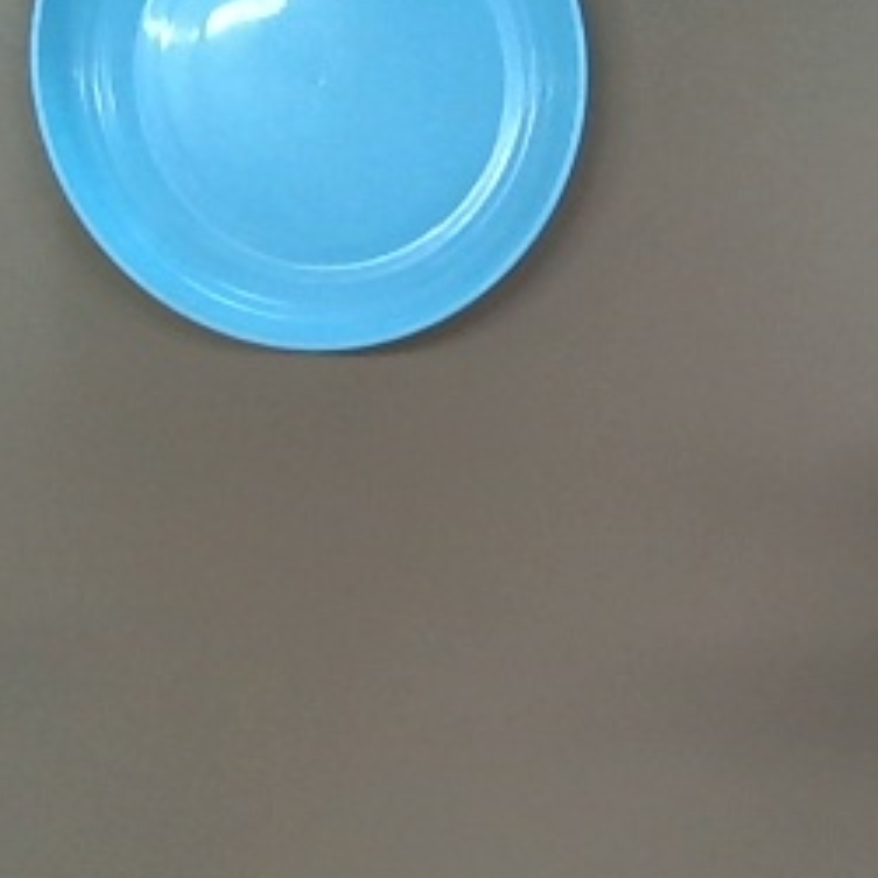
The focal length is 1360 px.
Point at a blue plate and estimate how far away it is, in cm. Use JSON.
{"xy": [313, 57], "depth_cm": 50.2}
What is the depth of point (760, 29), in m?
0.508
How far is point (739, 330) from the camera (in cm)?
53.3
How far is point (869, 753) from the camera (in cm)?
57.3
